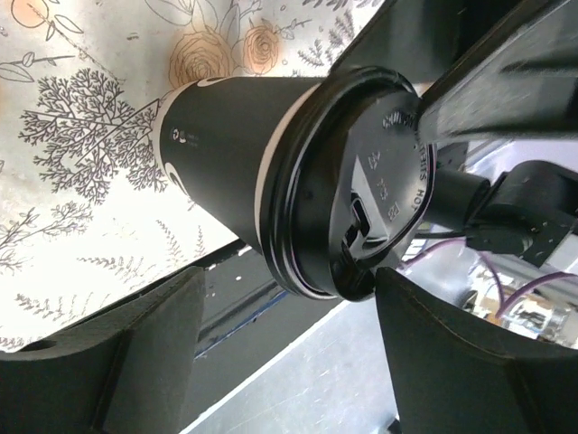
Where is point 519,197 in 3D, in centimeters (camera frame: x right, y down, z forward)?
(20.0, -1.7, 33.0)

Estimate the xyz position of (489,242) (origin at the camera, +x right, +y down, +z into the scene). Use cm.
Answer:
(18.5, 2.4, 35.3)

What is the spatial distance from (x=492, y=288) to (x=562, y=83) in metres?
0.77

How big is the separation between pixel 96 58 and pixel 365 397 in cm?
51.8

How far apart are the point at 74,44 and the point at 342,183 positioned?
0.418 feet

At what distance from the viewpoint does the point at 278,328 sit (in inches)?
12.77

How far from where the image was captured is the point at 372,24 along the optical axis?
0.624 ft

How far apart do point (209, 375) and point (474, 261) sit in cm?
57.8

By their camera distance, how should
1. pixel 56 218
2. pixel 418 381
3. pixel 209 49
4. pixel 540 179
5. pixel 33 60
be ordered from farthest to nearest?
pixel 540 179, pixel 209 49, pixel 56 218, pixel 33 60, pixel 418 381

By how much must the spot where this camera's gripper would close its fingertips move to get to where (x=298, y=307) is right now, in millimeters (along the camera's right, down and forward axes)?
(7, 58, 186)

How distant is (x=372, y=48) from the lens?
195 millimetres

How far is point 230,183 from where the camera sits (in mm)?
141

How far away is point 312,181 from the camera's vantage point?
119 mm

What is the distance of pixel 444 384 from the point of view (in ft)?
0.27

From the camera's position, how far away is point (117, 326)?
86 millimetres

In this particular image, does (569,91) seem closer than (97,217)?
Yes

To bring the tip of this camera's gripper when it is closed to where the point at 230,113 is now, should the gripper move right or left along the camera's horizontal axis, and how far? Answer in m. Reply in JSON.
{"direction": "left", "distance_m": 0.023}

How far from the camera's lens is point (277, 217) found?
0.400ft

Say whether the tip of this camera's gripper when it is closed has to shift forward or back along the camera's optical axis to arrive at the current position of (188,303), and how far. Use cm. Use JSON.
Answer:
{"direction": "back", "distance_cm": 2.1}

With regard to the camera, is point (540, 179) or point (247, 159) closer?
point (247, 159)

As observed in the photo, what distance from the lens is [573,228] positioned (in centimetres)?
30.5

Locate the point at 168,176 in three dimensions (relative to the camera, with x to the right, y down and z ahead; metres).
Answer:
(-0.062, -0.021, 0.201)

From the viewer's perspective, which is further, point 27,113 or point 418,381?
point 27,113

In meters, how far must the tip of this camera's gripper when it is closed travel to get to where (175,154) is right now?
0.08

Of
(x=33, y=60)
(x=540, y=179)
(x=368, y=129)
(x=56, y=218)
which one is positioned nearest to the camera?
(x=368, y=129)

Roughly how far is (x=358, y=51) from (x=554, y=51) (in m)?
0.09

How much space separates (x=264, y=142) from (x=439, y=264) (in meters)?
0.50
